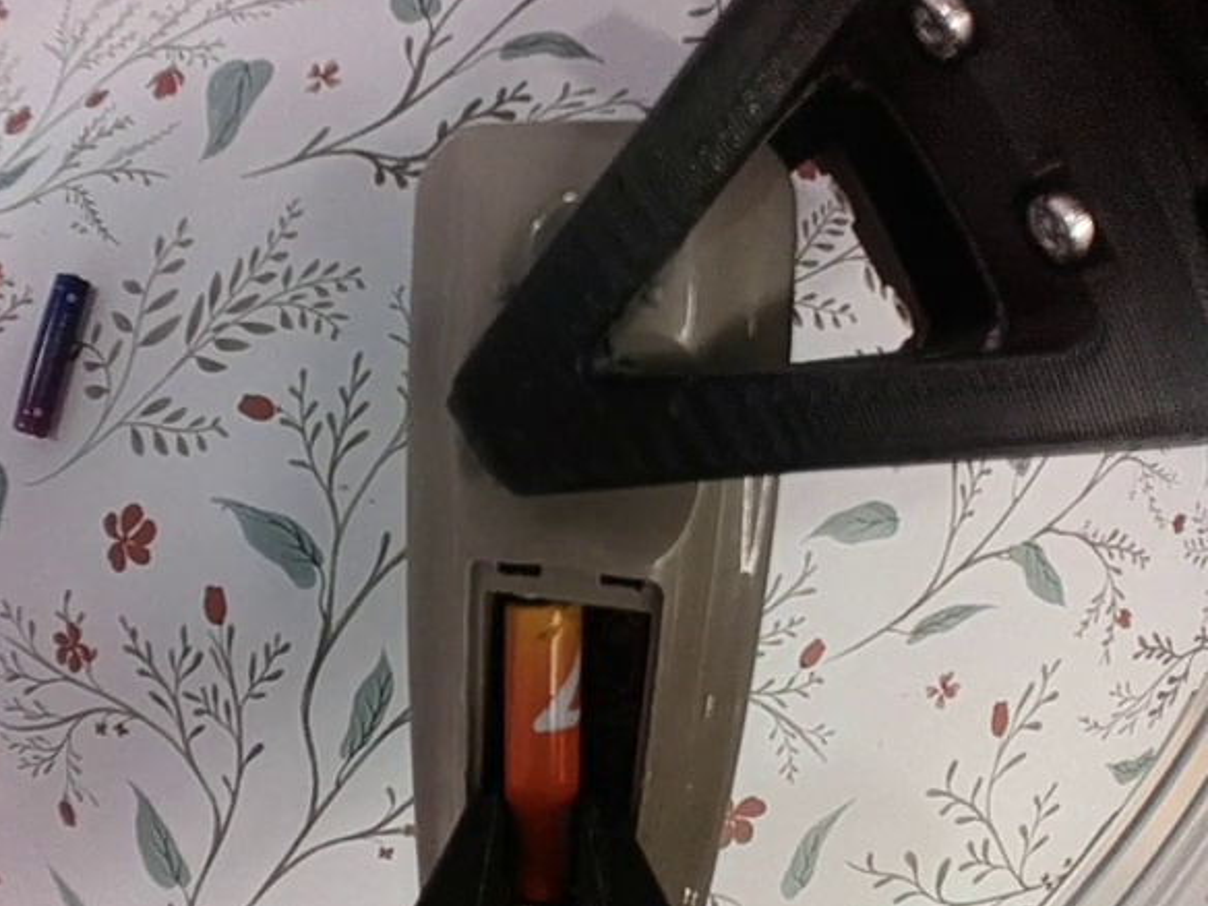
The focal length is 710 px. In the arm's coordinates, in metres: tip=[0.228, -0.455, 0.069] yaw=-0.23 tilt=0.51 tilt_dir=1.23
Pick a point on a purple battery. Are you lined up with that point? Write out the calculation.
Purple battery: at (46, 369)
Going straight down, the gripper lands at: (542, 829)
Error right in the image ≈ -0.124 m
Error up in the image ≈ 0.082 m
Image right, in the arm's axes = (cos(yaw), sin(yaw)) = (cos(-0.23), sin(-0.23)) = (0.974, -0.228)
Image up, in the arm's axes = (-sin(yaw), cos(yaw)) = (0.228, 0.974)
Move = error right × image right + error up × image up = -0.124 × (0.974, -0.228) + 0.082 × (0.228, 0.974) = (-0.102, 0.108) m
Target = tip + move = (0.228, -0.455) + (-0.102, 0.108) = (0.126, -0.347) m
Length of the move = √((-0.102)² + 0.108²) = 0.149 m
Lined up (within 0.02 m)? 0.149 ≥ 0.02, so no
